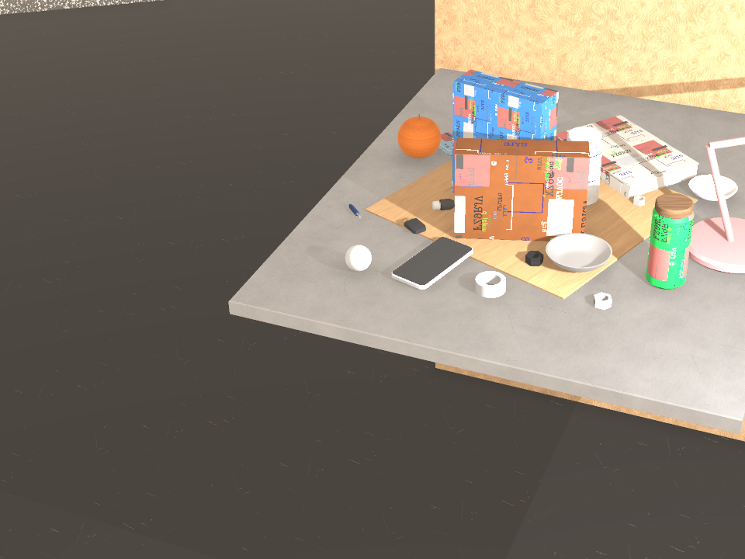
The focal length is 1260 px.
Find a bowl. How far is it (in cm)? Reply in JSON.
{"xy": [579, 251], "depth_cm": 207.9}
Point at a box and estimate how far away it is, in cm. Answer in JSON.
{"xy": [520, 189], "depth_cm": 206.6}
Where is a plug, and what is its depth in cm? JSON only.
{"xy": [443, 204], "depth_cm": 219.7}
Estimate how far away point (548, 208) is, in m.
2.08
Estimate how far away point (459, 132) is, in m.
2.19
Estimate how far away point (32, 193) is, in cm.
396.6
